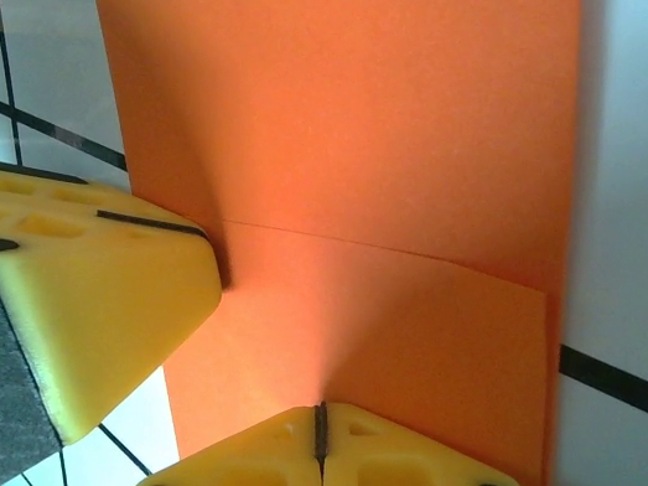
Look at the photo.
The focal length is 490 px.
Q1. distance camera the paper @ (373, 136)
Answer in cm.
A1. 7.3 centimeters

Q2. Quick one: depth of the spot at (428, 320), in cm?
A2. 7.5 centimeters

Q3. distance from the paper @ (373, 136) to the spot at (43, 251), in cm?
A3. 5.2 centimeters

